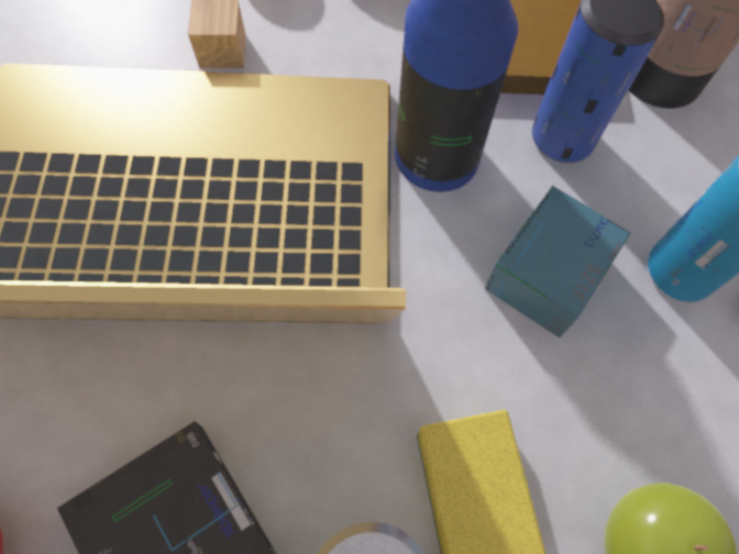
Estimate the true distance between the point at (100, 3) and the cube near (217, 33).
133 mm
Estimate the true distance between the box near (556, 261) and the can near (594, 75).
123 mm
Estimate the true distance between the point at (713, 188) and the point at (188, 550).
370 mm
Estimate the true distance between the point at (379, 494) and the point at (78, 78).
385 mm
